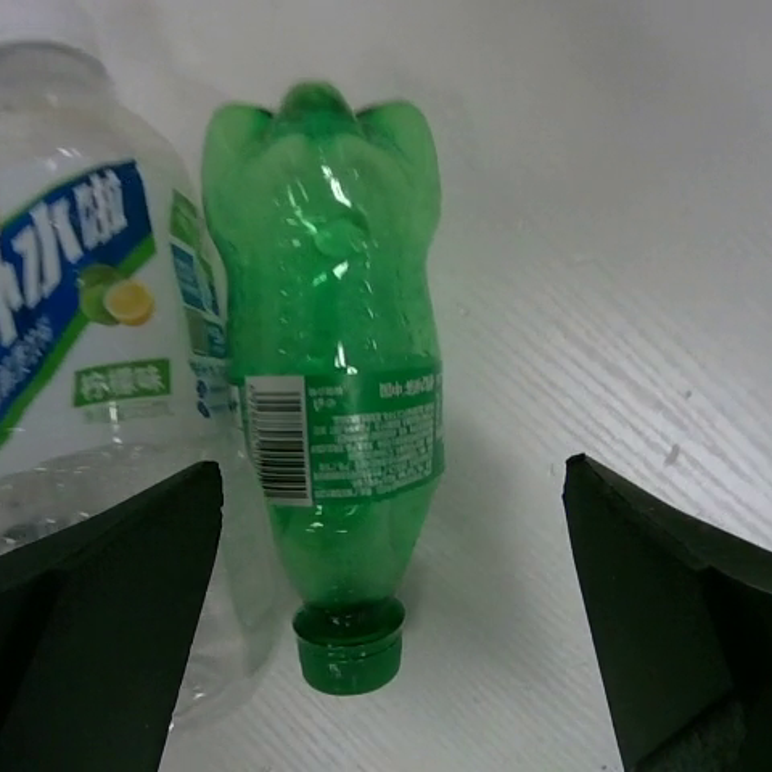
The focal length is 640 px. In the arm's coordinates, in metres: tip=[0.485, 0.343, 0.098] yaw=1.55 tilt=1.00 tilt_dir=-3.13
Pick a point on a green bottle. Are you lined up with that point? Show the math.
Green bottle: at (320, 192)
Spot straight below the gripper: (393, 472)
Error right in the image ≈ -0.015 m
Error up in the image ≈ 0.066 m
Image right, in the arm's axes = (cos(yaw), sin(yaw)) = (cos(1.55), sin(1.55)) = (0.021, 1.000)
Image up, in the arm's axes = (-sin(yaw), cos(yaw)) = (-1.000, 0.021)
Move = error right × image right + error up × image up = -0.015 × (0.021, 1.000) + 0.066 × (-1.000, 0.021) = (-0.066, -0.014) m
Target = tip + move = (0.485, 0.343) + (-0.066, -0.014) = (0.419, 0.329) m
Length of the move = √((-0.066)² + (-0.014)²) = 0.067 m
Lined up (within 0.02 m)? 0.067 ≥ 0.02, so no
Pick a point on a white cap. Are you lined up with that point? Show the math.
White cap: at (5, 23)
Spot straight below the gripper: (393, 472)
Error right in the image ≈ -0.101 m
Error up in the image ≈ 0.118 m
Image right, in the arm's axes = (cos(yaw), sin(yaw)) = (cos(1.55), sin(1.55)) = (0.021, 1.000)
Image up, in the arm's axes = (-sin(yaw), cos(yaw)) = (-1.000, 0.021)
Move = error right × image right + error up × image up = -0.101 × (0.021, 1.000) + 0.118 × (-1.000, 0.021) = (-0.120, -0.099) m
Target = tip + move = (0.485, 0.343) + (-0.120, -0.099) = (0.365, 0.244) m
Length of the move = √((-0.120)² + (-0.099)²) = 0.156 m
Lined up (within 0.02 m)? 0.156 ≥ 0.02, so no
